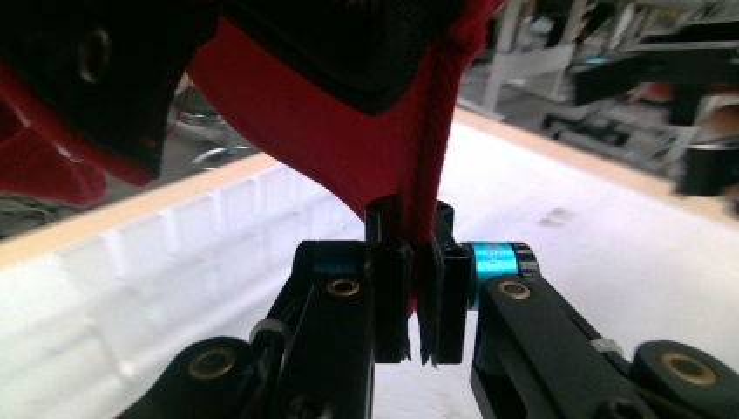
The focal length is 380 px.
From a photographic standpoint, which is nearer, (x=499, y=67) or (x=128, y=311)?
(x=128, y=311)

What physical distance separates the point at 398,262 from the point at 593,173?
1.807 ft

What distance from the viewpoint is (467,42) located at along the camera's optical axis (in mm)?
71

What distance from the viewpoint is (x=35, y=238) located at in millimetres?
370

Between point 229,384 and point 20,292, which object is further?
point 20,292

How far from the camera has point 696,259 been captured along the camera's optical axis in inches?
15.12

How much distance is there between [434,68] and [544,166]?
506 mm

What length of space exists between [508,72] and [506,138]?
1877mm

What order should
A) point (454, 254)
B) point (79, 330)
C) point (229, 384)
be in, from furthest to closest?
point (79, 330)
point (454, 254)
point (229, 384)

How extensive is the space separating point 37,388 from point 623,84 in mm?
409

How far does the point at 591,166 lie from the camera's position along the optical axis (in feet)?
1.80

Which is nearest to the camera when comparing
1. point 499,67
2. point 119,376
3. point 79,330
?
point 119,376

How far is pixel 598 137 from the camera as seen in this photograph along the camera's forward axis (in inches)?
84.28

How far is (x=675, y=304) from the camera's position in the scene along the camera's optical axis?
33.1cm

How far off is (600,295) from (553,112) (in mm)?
2379

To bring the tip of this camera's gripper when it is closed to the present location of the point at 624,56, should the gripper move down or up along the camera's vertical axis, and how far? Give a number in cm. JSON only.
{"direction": "up", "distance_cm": 9.9}

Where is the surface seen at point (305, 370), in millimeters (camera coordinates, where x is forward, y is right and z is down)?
(53, -9, 23)

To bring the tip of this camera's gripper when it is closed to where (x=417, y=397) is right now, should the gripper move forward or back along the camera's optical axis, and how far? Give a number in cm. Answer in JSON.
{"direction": "forward", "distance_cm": 13.5}

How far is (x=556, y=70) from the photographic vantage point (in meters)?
2.50

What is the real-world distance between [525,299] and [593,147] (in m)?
2.31

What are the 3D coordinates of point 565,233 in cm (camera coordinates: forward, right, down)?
(40.5, 21.0, 2.5)

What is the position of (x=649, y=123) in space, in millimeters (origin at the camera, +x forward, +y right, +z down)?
(2281, 1698, -526)

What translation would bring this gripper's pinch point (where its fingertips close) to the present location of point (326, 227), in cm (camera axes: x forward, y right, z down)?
(26.7, -5.3, 1.1)

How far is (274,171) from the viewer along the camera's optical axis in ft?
1.11

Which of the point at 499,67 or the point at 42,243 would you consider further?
the point at 499,67

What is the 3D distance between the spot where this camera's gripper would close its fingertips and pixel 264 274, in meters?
0.24

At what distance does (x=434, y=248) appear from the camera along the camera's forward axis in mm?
86
